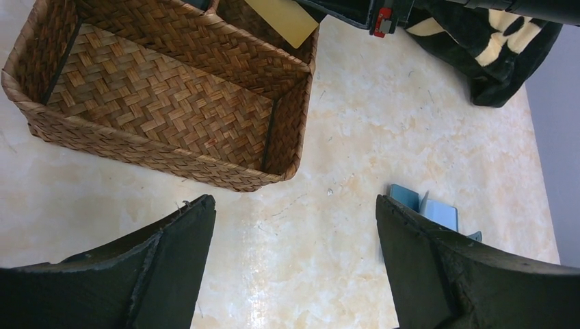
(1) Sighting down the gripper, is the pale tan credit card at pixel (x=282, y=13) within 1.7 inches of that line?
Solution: yes
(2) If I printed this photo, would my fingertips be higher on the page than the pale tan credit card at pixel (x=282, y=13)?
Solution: No.
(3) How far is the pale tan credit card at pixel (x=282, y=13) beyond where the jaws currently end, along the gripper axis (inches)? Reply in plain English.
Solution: The pale tan credit card at pixel (x=282, y=13) is 6.8 inches ahead.
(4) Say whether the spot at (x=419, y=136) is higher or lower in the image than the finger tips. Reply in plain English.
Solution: In the image, the spot at (x=419, y=136) appears higher than the finger tips.
